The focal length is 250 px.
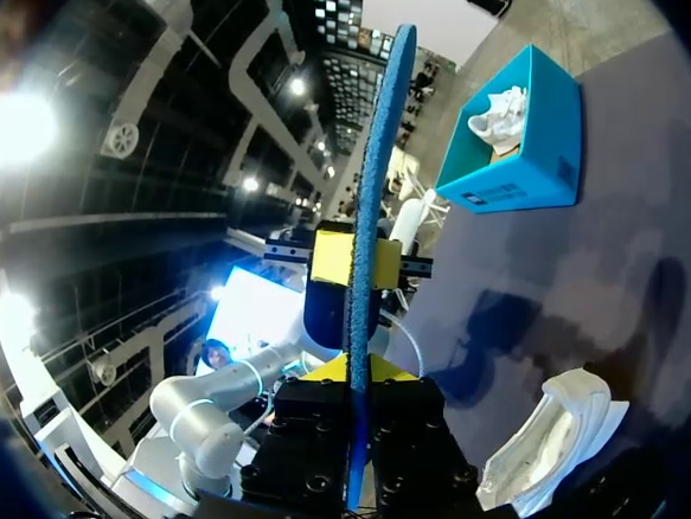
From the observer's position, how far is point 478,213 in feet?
1.996

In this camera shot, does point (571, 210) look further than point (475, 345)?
No

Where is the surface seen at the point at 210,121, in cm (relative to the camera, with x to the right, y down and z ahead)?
(-297.1, -297.9, 422.9)

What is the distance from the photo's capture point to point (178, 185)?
4244mm

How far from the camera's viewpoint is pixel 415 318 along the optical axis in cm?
78.9

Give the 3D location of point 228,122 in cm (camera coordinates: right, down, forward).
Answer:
(-275.6, -315.2, 468.8)

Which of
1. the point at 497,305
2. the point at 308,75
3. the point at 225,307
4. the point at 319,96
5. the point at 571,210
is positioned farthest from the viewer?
the point at 319,96

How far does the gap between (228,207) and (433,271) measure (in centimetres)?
632.2

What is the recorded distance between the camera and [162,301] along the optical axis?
468.5cm

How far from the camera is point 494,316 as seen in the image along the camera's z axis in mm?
403

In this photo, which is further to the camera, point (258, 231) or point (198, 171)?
point (258, 231)

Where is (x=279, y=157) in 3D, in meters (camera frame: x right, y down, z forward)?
(-2.016, -3.063, 6.863)

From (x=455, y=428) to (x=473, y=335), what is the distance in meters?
0.194

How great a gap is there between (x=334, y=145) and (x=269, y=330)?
6.688 m

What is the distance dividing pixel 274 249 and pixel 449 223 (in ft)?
2.421

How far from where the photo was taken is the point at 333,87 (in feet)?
21.247

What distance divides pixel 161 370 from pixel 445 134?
27.891ft

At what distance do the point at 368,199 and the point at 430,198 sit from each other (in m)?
2.528

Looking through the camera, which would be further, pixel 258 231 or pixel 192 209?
pixel 258 231

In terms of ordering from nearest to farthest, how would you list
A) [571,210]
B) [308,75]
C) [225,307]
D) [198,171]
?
[571,210], [225,307], [198,171], [308,75]

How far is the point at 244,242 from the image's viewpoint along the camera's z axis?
6309mm

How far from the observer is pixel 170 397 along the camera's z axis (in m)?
0.308

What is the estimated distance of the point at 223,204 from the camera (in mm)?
5744
